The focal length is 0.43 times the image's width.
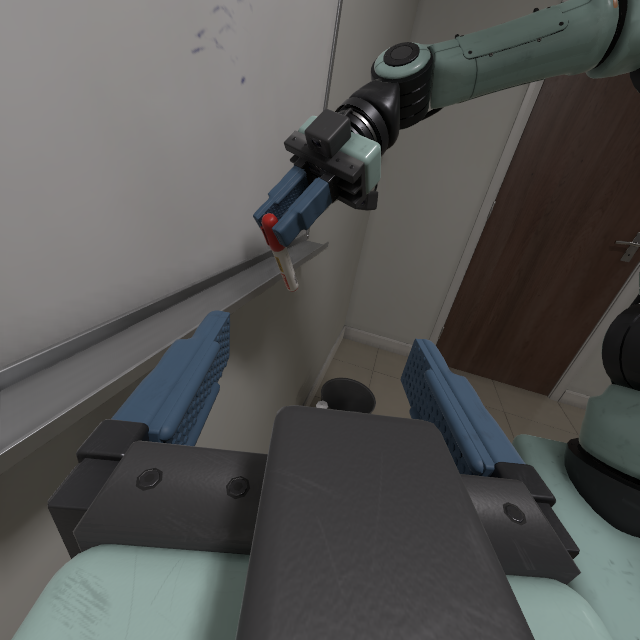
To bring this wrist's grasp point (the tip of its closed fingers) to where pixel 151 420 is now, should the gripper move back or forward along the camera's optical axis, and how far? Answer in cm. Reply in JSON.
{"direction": "back", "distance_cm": 7.4}

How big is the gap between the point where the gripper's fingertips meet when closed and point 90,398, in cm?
15.4

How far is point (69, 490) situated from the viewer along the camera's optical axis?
0.065 metres

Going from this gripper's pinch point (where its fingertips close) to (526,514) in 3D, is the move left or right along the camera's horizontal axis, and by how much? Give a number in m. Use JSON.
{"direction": "right", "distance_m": 0.046}

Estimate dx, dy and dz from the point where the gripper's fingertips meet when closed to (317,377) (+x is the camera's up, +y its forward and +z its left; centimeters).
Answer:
(-29.9, 145.5, 1.4)

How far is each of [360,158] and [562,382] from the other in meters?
2.286

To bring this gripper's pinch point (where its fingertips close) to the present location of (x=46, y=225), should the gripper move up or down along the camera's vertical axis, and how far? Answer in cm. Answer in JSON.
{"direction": "up", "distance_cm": 7.7}

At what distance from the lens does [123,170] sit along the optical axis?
23.4 centimetres

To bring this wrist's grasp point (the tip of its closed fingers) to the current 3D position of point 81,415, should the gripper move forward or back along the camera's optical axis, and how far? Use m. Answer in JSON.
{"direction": "forward", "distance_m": 0.028}

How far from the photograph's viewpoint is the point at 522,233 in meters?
1.654

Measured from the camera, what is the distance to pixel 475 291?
184.8 cm

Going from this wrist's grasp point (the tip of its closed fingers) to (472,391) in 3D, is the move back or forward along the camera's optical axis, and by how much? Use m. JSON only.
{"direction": "back", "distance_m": 0.038}

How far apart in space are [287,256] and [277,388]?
0.626m

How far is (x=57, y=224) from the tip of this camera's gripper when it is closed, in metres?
0.199

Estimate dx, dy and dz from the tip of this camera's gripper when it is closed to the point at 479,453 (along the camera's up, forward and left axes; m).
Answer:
(-0.027, -0.065, -0.050)

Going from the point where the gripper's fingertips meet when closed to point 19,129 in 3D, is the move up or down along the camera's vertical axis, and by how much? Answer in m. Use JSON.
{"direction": "up", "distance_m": 0.123}

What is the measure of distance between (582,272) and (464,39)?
186.6cm

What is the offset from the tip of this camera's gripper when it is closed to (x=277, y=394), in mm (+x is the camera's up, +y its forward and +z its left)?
(-217, 763, 133)

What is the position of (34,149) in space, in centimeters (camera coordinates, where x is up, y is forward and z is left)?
(10.2, 17.7, 17.1)

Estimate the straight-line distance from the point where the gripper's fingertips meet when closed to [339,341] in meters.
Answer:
1.931
